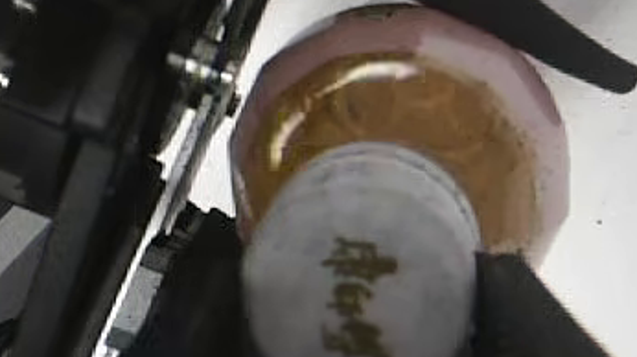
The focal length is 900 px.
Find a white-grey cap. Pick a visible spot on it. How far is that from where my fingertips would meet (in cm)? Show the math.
Where the fingertips would meet: at (362, 326), depth ≈ 12.1 cm
White-grey cap: at (359, 271), depth ≈ 10.8 cm
Ahead = object depth - fingertip depth = 10.8 - 12.1 = -1.3 cm
Right of the fingertips ≈ 0.0 cm
Down from the fingertips ≈ -0.9 cm
Straight-line distance = sqrt(ahead^2 + right^2 + down^2) = sqrt((-1.3)^2 + 0.0^2 + (-0.9)^2) = 1.6 cm
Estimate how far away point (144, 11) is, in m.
0.140
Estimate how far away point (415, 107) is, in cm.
14.6
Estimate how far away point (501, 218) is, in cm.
15.0
